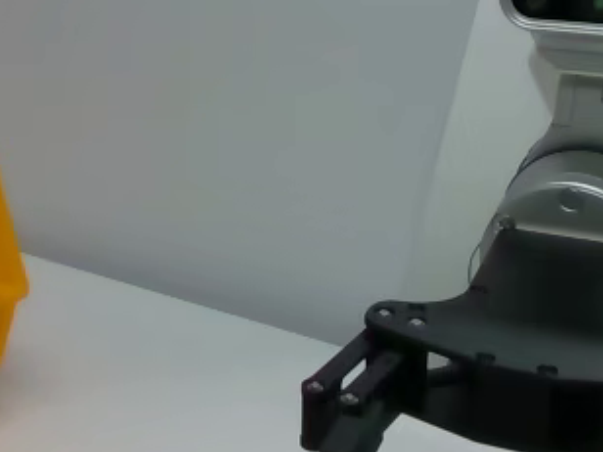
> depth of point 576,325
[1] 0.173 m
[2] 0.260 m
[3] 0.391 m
[3]
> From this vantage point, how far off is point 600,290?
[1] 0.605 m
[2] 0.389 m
[2]
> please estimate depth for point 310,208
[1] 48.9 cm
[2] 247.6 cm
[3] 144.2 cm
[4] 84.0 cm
[4]
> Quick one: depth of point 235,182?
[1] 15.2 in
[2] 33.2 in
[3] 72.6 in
[2]
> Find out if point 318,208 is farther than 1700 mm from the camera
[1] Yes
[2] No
[2]
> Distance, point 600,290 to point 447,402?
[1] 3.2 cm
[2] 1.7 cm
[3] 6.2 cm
[3]
